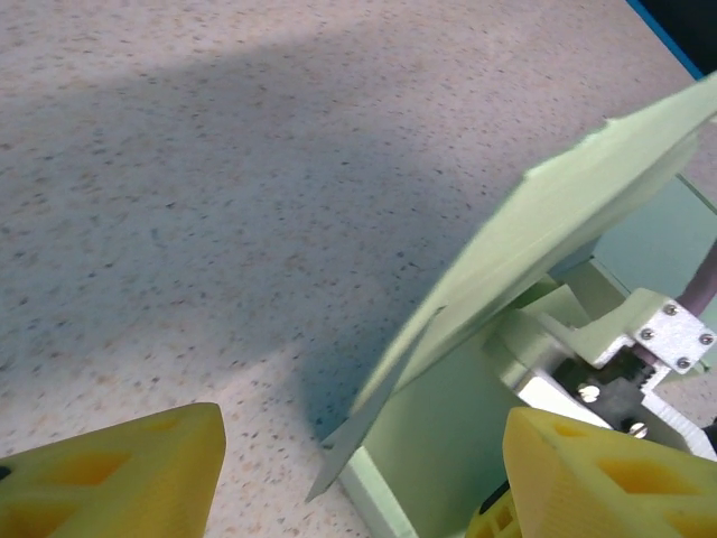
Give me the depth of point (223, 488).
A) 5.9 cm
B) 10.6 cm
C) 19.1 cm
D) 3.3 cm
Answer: C
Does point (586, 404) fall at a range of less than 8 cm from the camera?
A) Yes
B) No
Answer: B
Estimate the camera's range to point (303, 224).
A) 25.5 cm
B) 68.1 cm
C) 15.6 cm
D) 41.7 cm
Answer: A
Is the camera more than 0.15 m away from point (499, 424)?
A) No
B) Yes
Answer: B
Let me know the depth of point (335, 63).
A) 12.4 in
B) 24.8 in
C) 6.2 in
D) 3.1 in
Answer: A
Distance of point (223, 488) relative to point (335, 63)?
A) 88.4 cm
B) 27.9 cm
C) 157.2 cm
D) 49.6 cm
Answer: B
